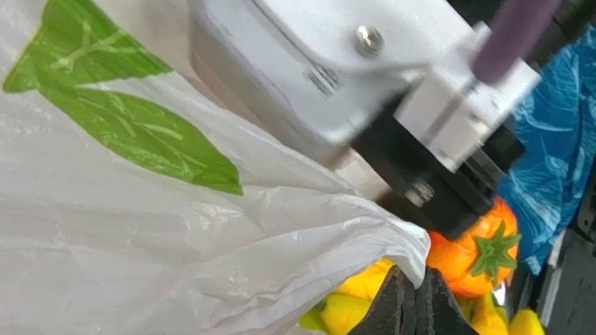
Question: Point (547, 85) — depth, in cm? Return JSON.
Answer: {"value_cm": 53.1}

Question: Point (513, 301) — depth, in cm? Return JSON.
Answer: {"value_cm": 51.9}

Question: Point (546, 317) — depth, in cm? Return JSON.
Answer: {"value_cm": 52.9}

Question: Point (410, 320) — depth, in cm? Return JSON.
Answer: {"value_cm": 11.0}

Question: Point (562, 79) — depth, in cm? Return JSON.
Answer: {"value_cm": 53.5}

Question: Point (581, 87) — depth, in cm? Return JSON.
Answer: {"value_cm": 56.6}

